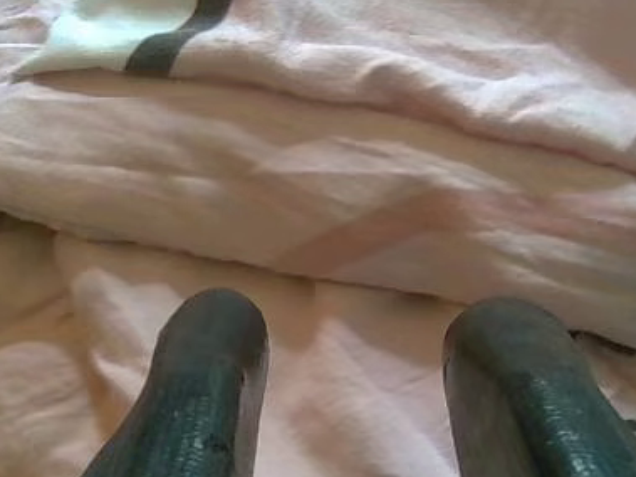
How far off is point (274, 76) from whoever took this picture in cm?
Answer: around 17.6 centimeters
Work out how far point (516, 93) is from the camera's viewpoint. In cm, please.
Answer: around 17.2 centimeters
distance camera point (9, 209)
In cm, please.
Answer: around 18.7 centimeters
